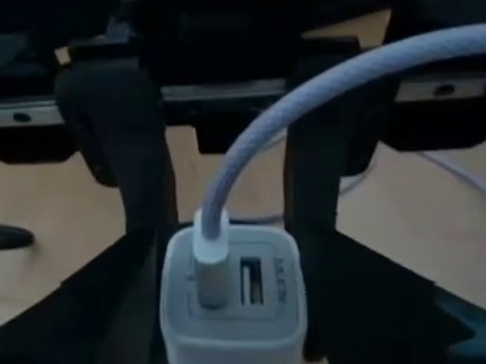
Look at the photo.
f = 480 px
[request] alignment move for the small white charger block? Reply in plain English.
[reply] Needs 0.001 meters right and 0.015 meters down to point at the small white charger block.
